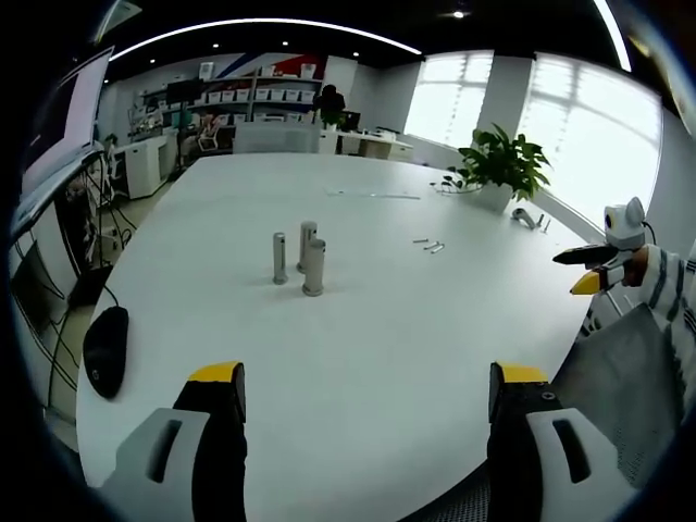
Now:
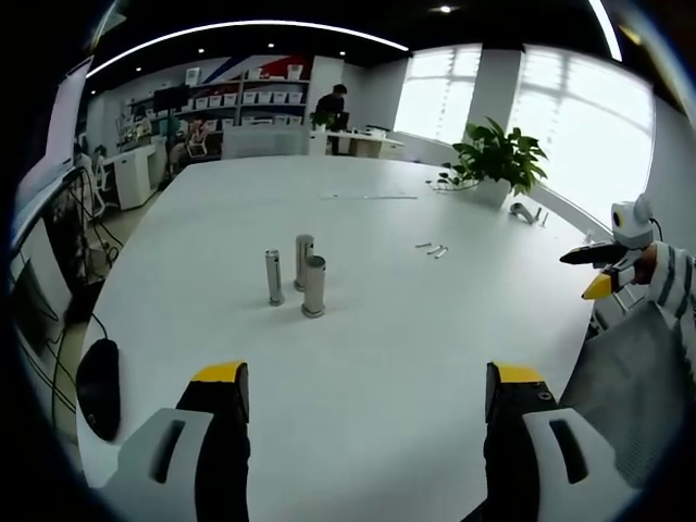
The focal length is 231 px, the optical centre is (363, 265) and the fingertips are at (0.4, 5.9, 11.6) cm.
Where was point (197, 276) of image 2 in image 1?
[206, 257]
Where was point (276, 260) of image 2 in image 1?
[282, 241]
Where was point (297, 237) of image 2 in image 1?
[302, 223]
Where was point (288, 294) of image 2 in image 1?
[291, 274]
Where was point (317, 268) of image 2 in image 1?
[317, 249]
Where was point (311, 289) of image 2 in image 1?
[312, 270]
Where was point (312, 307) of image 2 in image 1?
[312, 287]
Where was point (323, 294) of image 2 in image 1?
[322, 275]
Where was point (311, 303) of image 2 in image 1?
[311, 283]
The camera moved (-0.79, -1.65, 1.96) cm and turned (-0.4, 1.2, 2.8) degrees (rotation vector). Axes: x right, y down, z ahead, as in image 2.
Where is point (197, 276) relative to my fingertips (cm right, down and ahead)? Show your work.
Match in image 1: (206, 257)
Lens distortion: too large to triangulate
Depth by eye ~ 24.2 cm
Right of the camera ~ -21.5 cm
Down from the camera ~ 1.4 cm
From the fingertips = (right, down, depth) - fingertips = (-21.5, 1.4, 24.2) - (0.4, 5.9, 11.6) = (-21.9, -4.5, 12.6) cm
Between the fingers? no
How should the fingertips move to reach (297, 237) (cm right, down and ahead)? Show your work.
Match in image 1: (302, 223)
Lens distortion: small
Without the rotation = (302, 223) rotated by (0.4, -1.2, -2.8) degrees = (295, 224)
Disparity in y = 224 - 237 = -13 px
Pixels from centre = 224 - 265 = -41 px
Depth = (focal length * move down - pixels from centre * move ahead) / disparity = (231 * (-1.65) - (-41) * 1.96) / (-13) = (-381.15 - (-80.36)) / (-13) = -300.79 / (-13) = 23.1 cm
Right of the camera ~ -6.9 cm
Down from the camera ~ -2.9 cm
From the fingertips = (right, down, depth) - fingertips = (-6.9, -2.9, 23.1) - (0.4, 5.9, 11.6) = (-7.3, -8.8, 11.5) cm
Between the fingers? no
